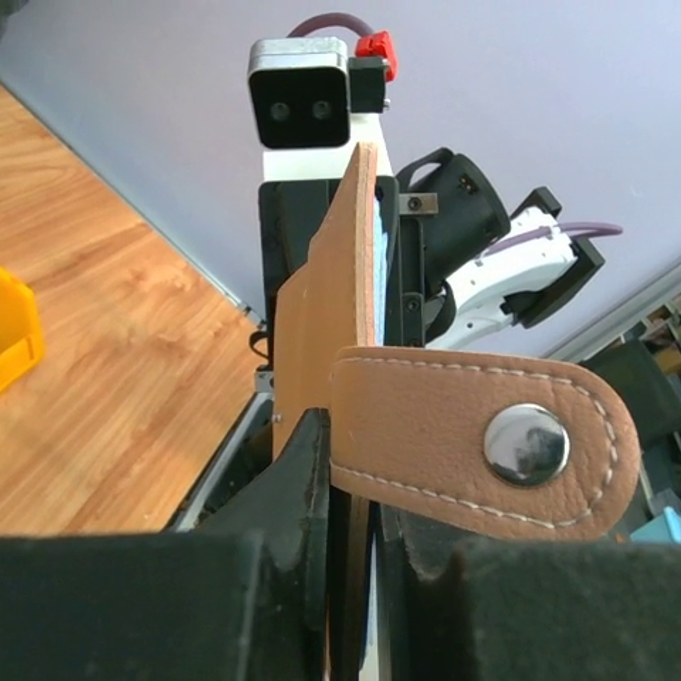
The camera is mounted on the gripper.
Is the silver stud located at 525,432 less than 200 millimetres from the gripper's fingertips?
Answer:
yes
